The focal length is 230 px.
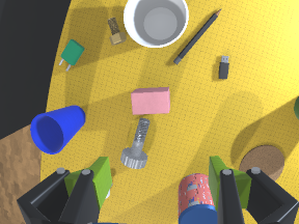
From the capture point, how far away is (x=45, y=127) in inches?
14.69

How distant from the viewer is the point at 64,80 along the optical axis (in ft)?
1.388

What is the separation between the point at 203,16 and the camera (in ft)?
1.188

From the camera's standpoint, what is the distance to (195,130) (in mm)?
413

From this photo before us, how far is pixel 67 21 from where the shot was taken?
394mm

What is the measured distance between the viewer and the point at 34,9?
68.1cm

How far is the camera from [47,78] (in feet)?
3.124
